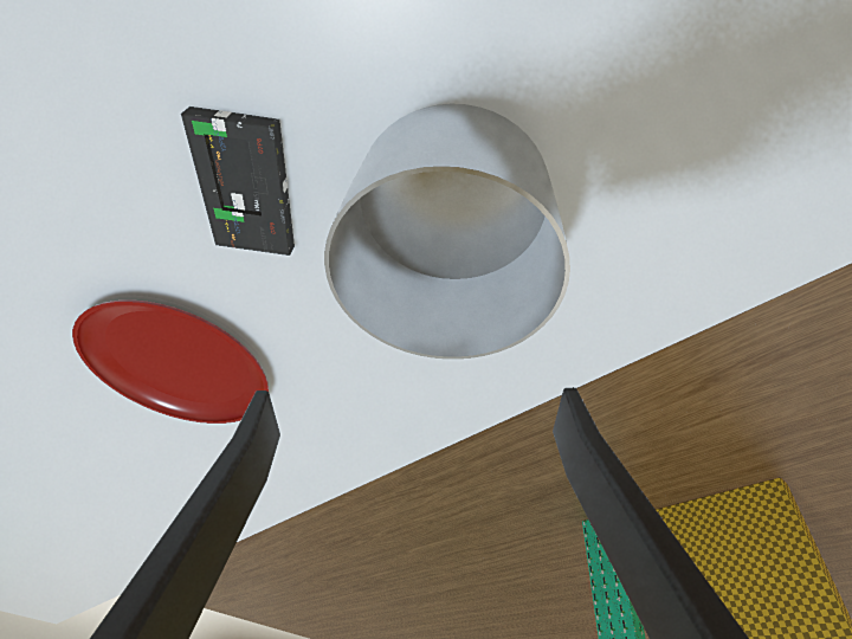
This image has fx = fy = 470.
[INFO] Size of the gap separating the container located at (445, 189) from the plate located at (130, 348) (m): 0.145
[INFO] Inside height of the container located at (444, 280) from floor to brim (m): 0.064
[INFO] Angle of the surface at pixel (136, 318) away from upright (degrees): 90
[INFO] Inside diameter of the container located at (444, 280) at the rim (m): 0.109
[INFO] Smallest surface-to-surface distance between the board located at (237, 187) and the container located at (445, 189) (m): 0.041
